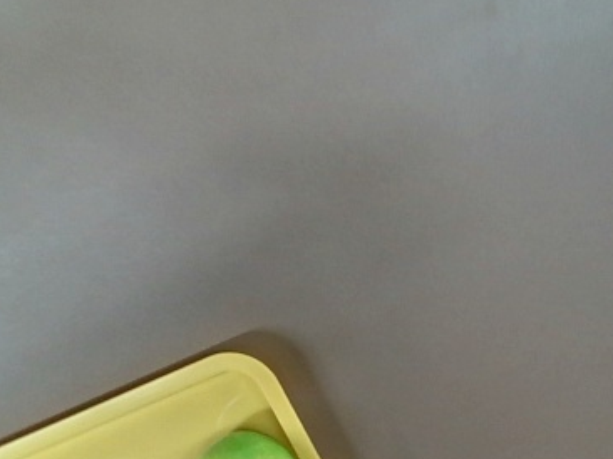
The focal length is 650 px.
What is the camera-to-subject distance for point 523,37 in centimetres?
41.9

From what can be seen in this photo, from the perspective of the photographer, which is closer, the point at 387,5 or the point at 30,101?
the point at 387,5

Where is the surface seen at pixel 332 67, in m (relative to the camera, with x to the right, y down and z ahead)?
(0.018, -0.106, 0.439)

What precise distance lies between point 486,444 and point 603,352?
11.3 centimetres

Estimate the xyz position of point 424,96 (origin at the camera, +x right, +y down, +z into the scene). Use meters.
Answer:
(0.079, -0.088, 0.436)

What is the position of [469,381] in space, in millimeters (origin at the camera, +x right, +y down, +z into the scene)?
(123, 114, 475)

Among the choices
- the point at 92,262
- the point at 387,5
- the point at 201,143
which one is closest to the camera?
the point at 387,5

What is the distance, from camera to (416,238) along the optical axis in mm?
457

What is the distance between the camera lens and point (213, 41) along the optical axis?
446 mm

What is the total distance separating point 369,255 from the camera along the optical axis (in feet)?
1.522

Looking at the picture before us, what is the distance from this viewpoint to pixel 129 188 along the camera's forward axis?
47.6cm

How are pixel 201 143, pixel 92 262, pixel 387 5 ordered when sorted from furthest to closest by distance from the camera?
pixel 92 262, pixel 201 143, pixel 387 5

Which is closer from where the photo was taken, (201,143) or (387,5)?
(387,5)

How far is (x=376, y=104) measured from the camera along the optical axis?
441 mm

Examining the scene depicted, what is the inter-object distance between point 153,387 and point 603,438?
344 millimetres

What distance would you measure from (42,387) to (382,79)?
35.6 centimetres

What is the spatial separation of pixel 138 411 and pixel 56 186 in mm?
182

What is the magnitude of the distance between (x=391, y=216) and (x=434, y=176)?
0.041 m

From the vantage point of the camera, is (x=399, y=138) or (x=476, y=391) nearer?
(x=399, y=138)

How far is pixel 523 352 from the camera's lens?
0.465m

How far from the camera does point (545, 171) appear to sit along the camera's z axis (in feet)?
1.429

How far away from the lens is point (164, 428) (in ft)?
1.681

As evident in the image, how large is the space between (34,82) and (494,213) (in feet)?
1.087
